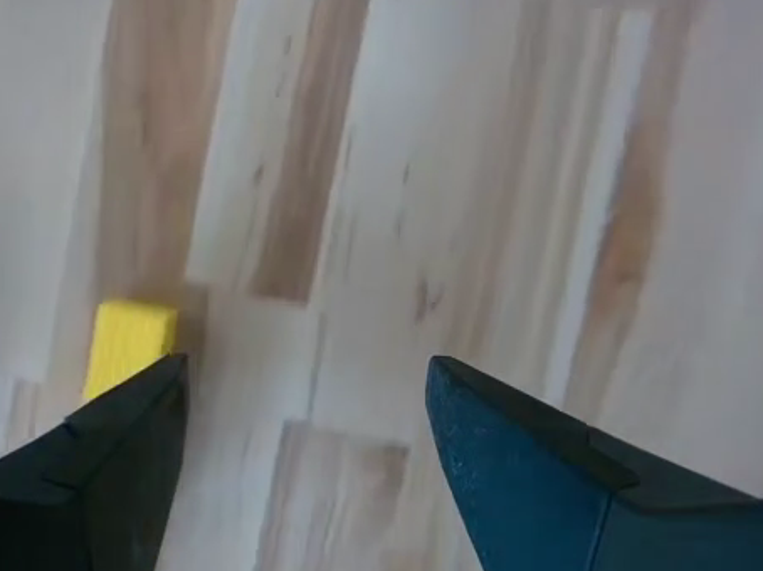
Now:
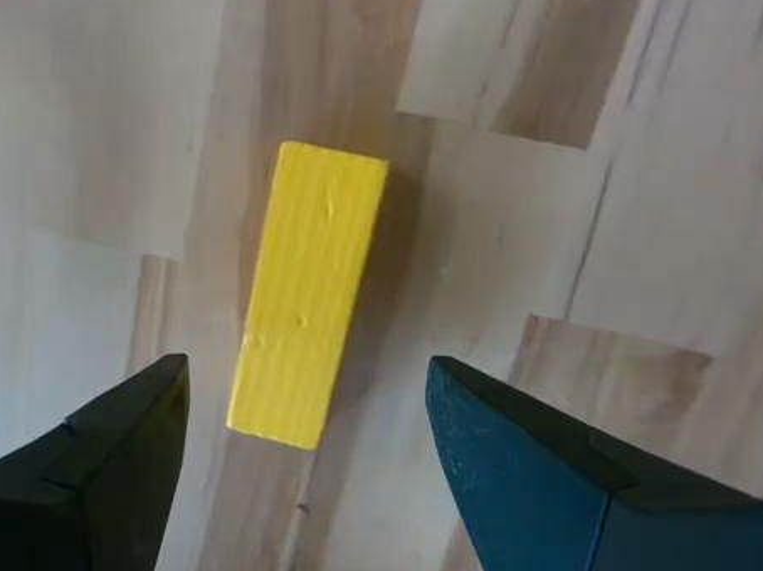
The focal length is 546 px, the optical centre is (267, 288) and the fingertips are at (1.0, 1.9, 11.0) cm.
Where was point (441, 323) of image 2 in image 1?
[223, 431]
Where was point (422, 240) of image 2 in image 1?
[206, 369]
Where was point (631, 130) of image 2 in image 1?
[333, 293]
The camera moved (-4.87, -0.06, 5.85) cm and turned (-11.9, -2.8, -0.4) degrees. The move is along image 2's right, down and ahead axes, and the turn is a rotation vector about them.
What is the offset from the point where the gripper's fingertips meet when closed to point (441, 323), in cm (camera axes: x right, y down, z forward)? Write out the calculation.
Same point in image 1: (223, 431)
Lens distortion: small
Without the rotation = (223, 431) rotated by (11.9, 2.8, 0.4) degrees = (250, 314)
Disparity in x = 250 - 441 = -191 px
Pixels from centre = 250 - 267 = -17 px
Depth = (focal length · move right - pixels from centre · move ahead) / disparity = (546 · (-4.87) - (-17) · 5.85) / (-191) = (-2659.02 - (-99.45)) / (-191) = -2559.57 / (-191) = 13.4 cm
Right of the camera = (x - centre x) · depth / focal length = (441 - 267) · 13.4 / 546 = 4.3 cm
Down from the camera = (y - centre y) · depth / focal length = (323 - 288) · 13.4 / 546 = 0.9 cm
From the fingertips = (right, down, depth) - fingertips = (4.3, 0.9, 13.4) - (1.0, 1.9, 11.0) = (3.3, -1.0, 2.4) cm
Would the fingertips close on that exact spot? no
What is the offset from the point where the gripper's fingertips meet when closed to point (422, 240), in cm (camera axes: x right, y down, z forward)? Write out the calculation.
Same point in image 1: (206, 369)
Lens distortion: small
Without the rotation = (206, 369) rotated by (11.9, 2.8, 0.4) degrees = (233, 255)
Disparity in x = 233 - 422 = -189 px
Pixels from centre = 233 - 267 = -34 px
Depth = (focal length · move right - pixels from centre · move ahead) / disparity = (546 · (-4.87) - (-34) · 5.85) / (-189) = (-2659.02 - (-198.9)) / (-189) = -2460.12 / (-189) = 13.0 cm
Right of the camera = (x - centre x) · depth / focal length = (422 - 267) · 13.0 / 546 = 3.7 cm
Down from the camera = (y - centre y) · depth / focal length = (240 - 288) · 13.0 / 546 = -1.1 cm
From the fingertips = (right, down, depth) - fingertips = (3.7, -1.1, 13.0) - (1.0, 1.9, 11.0) = (2.7, -3.0, 2.0) cm
Would the fingertips close on that exact spot? no
